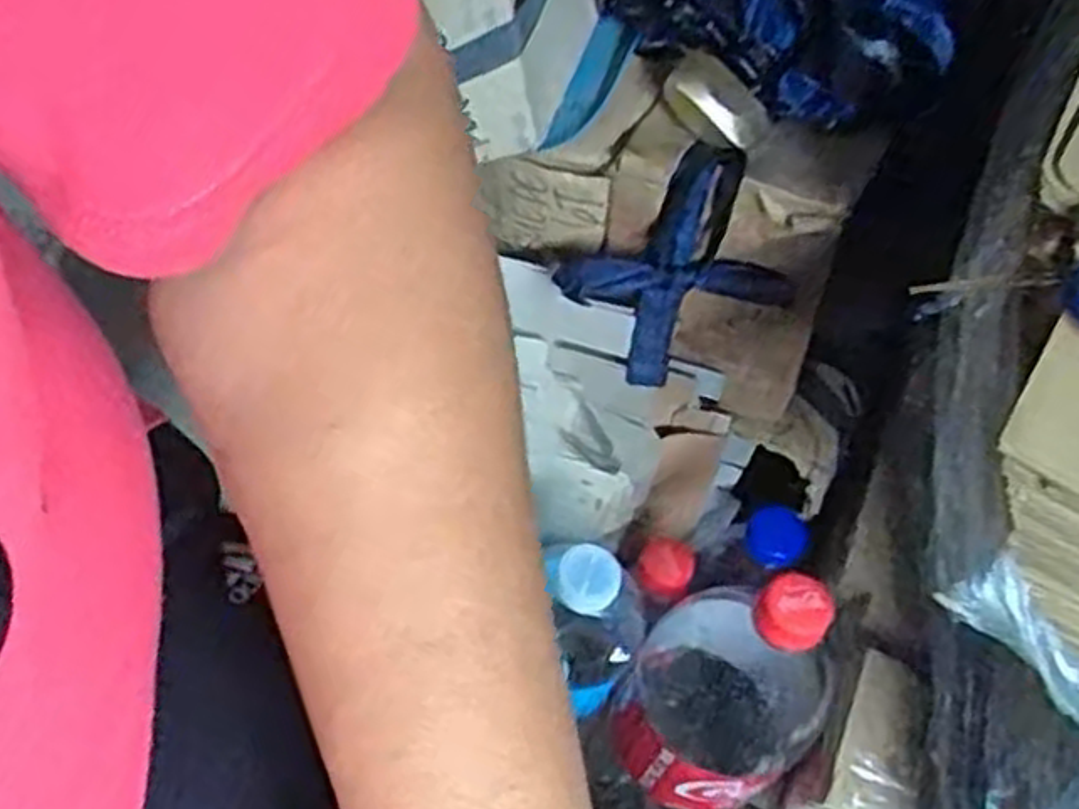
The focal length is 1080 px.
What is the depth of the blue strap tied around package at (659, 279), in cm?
52.7
